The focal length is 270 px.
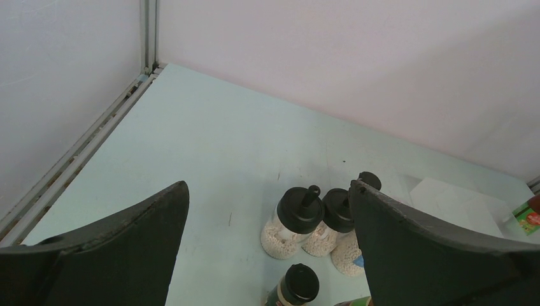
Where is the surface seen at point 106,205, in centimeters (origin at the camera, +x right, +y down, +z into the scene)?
(-24.2, 7.5, 39.8)

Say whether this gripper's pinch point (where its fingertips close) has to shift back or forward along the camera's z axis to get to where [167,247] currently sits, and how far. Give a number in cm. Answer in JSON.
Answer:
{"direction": "back", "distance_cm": 3.2}

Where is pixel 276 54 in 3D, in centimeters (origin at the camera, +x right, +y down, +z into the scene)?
(1.3, -23.7, 65.1)

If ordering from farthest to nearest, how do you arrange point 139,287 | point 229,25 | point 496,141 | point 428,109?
point 496,141 → point 428,109 → point 229,25 → point 139,287

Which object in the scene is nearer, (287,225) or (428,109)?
(287,225)

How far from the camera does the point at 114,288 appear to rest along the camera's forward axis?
0.255ft

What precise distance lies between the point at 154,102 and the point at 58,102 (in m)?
0.172

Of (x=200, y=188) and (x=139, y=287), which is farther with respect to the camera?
(x=200, y=188)

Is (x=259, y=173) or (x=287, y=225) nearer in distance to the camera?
(x=287, y=225)

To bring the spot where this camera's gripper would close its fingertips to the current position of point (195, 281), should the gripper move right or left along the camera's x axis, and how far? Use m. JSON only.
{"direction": "left", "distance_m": 0.101}

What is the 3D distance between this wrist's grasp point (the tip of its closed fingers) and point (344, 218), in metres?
0.260

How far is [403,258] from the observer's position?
3.51 inches

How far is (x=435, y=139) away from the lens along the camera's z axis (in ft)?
2.549

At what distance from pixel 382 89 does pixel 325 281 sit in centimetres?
48.7

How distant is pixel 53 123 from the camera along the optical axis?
17.11 inches

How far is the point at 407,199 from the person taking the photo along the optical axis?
0.612m

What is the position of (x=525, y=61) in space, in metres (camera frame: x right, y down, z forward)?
(0.567, -0.207, 0.606)

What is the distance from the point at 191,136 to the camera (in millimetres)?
541

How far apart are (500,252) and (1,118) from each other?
484 millimetres

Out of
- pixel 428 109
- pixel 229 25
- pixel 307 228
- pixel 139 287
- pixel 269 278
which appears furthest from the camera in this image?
pixel 428 109

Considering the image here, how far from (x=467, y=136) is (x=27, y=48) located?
957mm

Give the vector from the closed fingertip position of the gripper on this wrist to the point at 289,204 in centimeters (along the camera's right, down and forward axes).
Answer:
(2.5, 4.8, 21.0)

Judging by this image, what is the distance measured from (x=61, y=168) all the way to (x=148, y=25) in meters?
0.362

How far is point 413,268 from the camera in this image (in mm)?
83

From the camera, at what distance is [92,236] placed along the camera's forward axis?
76 mm

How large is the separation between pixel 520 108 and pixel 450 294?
34.00 inches

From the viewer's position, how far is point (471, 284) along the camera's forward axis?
6.0cm
